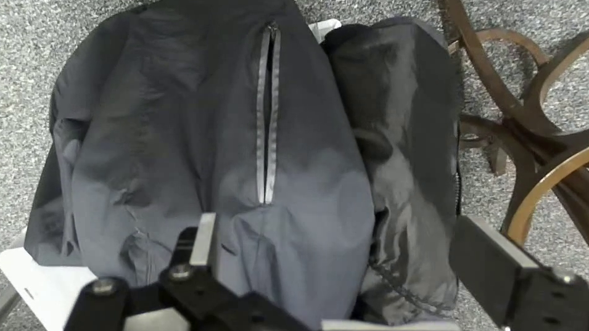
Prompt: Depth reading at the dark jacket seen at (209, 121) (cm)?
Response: about 36.8 cm

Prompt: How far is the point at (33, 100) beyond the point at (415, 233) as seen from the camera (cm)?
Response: about 72.6 cm

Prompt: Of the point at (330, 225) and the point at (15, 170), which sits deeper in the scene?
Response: the point at (15, 170)

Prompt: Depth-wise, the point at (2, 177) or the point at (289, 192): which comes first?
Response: the point at (289, 192)

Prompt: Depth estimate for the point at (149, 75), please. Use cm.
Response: about 39.8 cm

